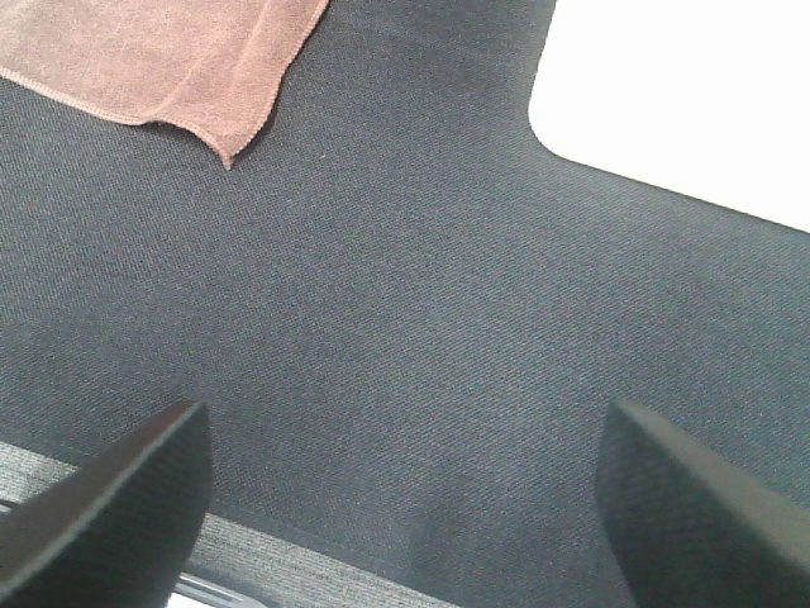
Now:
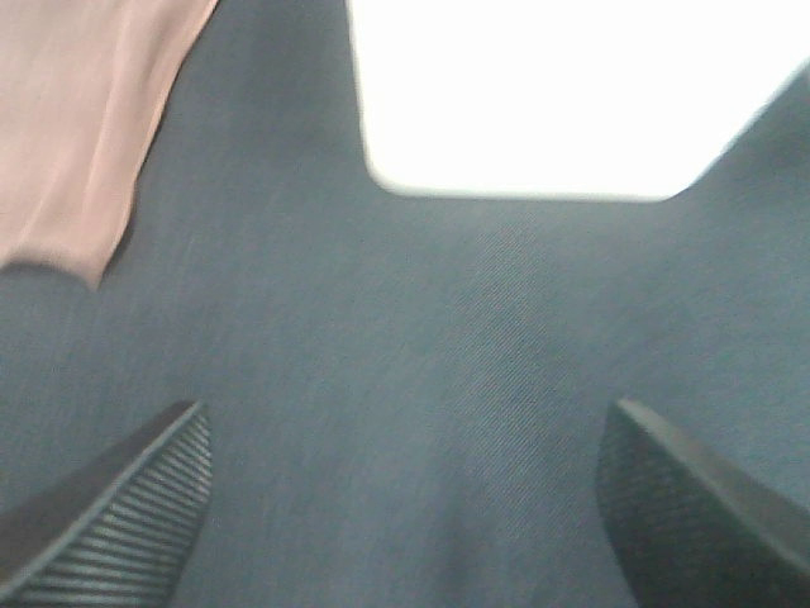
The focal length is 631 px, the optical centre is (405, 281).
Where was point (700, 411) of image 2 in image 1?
out of view
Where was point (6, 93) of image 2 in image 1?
out of view
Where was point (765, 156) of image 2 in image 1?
out of view
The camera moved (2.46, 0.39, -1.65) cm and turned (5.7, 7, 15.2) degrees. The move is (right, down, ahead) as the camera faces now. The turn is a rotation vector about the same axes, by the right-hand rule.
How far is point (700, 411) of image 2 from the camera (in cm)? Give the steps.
In image 1: out of view, so can't triangulate
Depth ≈ 32.6 cm
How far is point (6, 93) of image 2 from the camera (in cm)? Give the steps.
In image 1: out of view, so can't triangulate
Depth ≈ 40.3 cm
